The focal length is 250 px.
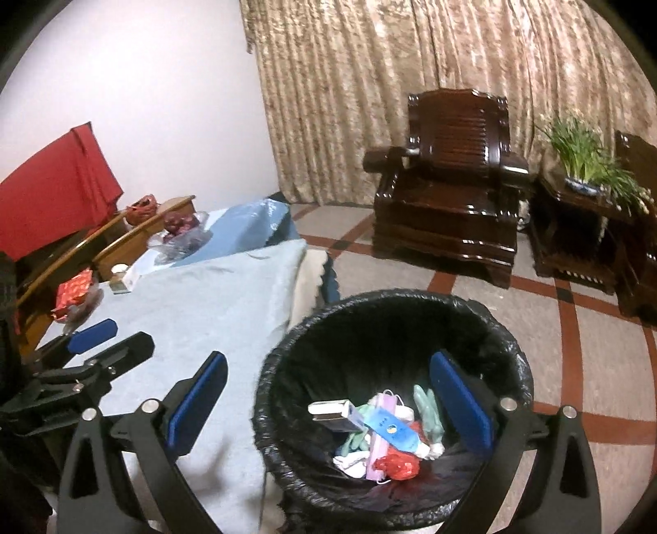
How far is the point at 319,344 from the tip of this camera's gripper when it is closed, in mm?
254

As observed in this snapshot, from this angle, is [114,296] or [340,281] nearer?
[114,296]

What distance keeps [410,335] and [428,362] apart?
0.210 feet

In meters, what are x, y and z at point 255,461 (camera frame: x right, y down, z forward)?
(-0.084, 0.207, 0.225)

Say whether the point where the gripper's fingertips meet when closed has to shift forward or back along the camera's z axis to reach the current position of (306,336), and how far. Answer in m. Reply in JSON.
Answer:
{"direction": "forward", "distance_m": 0.228}

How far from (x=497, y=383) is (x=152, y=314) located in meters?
0.71

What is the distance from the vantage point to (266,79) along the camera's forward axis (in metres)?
1.95

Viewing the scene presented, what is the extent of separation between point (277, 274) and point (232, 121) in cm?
224.4

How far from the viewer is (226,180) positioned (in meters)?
2.10

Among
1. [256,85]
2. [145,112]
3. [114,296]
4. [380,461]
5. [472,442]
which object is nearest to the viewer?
[472,442]

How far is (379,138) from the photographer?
6.031 ft

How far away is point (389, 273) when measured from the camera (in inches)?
52.54

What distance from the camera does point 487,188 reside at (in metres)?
1.29

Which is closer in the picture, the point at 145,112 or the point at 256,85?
the point at 145,112

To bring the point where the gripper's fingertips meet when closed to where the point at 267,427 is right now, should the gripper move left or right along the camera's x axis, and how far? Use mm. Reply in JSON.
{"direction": "left", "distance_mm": 69}

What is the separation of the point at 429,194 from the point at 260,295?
45.10 inches

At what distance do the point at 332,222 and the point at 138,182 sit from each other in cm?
162.9

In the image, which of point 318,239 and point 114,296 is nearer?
point 114,296

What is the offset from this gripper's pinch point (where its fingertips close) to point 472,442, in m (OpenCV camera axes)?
(0.051, 0.023, -0.063)

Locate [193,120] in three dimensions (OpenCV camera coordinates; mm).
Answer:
(-1162, -1376, 1613)

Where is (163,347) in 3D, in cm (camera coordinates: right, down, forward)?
(-33.2, 13.5, 41.4)

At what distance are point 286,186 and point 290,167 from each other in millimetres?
229

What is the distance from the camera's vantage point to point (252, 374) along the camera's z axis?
33.3 centimetres

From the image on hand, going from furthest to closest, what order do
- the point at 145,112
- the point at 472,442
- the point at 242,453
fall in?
the point at 145,112 > the point at 242,453 > the point at 472,442

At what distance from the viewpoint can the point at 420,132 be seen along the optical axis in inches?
55.72

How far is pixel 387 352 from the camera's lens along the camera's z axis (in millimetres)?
426

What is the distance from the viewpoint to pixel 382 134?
1.80 metres
